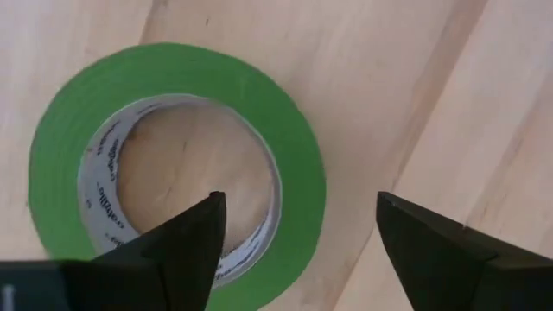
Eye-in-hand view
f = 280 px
camera depth of the green tape @ [52, 173] - 10.8 centimeters.
extra depth of the spot at pixel [426, 42] over the spot at pixel [416, 230] - 5.4 centimeters.
distance camera to the spot at pixel [508, 24] - 13.6 centimeters.
the spot at pixel [291, 229] z distance from camera - 11.8 centimeters.
the green tape @ [52, 173] to the spot at pixel [305, 74] dist - 11.4 centimeters.
closer one (the spot at pixel [422, 190], the spot at pixel [279, 201]) - The spot at pixel [279, 201].
camera range to the spot at pixel [305, 74] - 13.3 centimeters.
